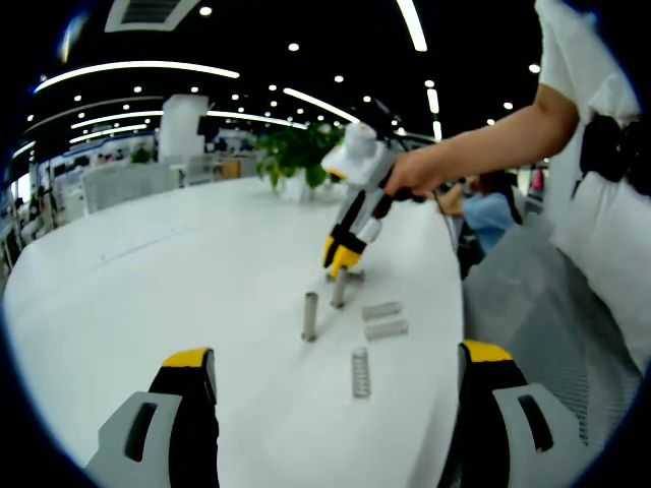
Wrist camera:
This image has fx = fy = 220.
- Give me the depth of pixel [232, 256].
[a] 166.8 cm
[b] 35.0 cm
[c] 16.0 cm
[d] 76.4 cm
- b
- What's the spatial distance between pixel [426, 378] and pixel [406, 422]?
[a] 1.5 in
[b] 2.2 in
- b
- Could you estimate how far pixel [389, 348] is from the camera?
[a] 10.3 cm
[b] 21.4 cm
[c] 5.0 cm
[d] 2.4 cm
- b
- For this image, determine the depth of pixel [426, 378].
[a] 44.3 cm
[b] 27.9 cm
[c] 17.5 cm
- c
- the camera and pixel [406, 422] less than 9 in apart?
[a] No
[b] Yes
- b
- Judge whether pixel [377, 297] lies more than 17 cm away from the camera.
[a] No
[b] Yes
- b
